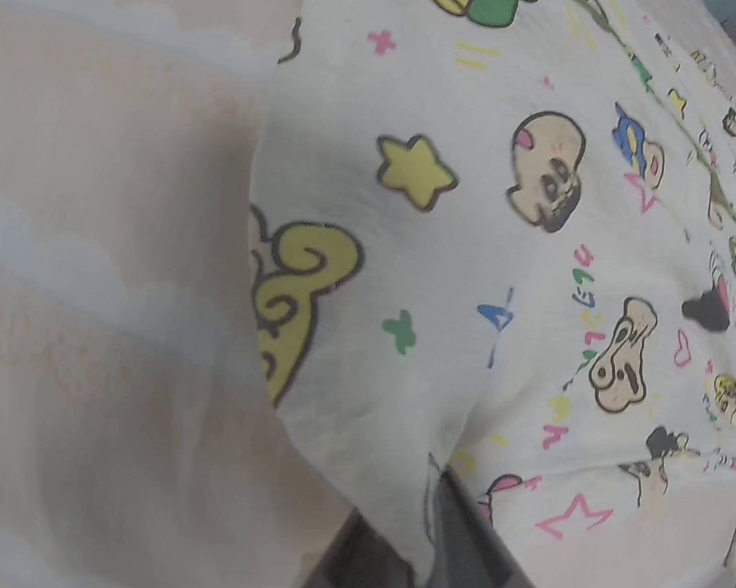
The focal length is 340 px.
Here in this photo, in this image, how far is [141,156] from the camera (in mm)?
79

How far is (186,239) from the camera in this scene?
8.0cm

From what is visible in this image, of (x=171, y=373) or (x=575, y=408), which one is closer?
(x=171, y=373)

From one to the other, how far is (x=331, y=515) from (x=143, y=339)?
6.2 centimetres

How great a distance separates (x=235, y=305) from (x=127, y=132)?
0.189 feet

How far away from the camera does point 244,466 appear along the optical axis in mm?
75

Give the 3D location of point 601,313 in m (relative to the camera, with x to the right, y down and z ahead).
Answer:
(0.082, 0.008, 0.103)

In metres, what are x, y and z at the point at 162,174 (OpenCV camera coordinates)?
(-0.054, -0.030, 0.080)

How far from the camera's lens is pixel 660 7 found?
266 millimetres

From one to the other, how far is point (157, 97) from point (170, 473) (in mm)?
98

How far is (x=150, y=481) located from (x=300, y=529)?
0.04 meters

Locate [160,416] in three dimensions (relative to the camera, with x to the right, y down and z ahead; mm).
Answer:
(-49, 28, 72)

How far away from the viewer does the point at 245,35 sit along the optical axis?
92 mm

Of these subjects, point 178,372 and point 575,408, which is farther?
point 575,408

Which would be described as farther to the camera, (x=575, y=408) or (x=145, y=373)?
(x=575, y=408)

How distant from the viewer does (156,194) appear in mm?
79

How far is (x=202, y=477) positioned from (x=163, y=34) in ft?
0.42

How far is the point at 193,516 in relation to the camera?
70 millimetres

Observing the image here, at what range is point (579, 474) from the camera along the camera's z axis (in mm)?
98

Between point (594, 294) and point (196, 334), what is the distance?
0.12m

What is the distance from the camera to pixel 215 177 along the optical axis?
0.08 meters
